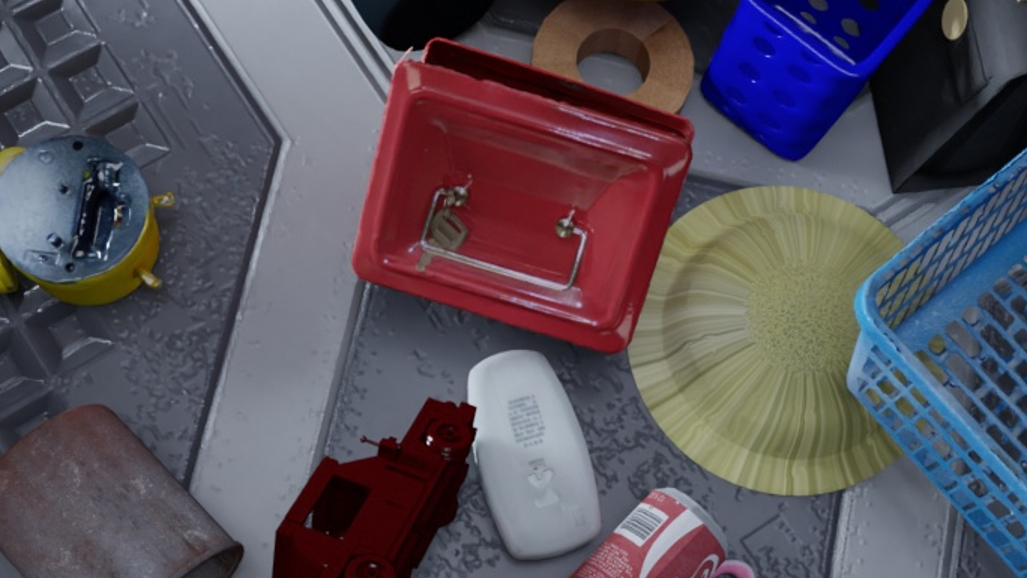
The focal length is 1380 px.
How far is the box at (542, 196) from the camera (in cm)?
74.0
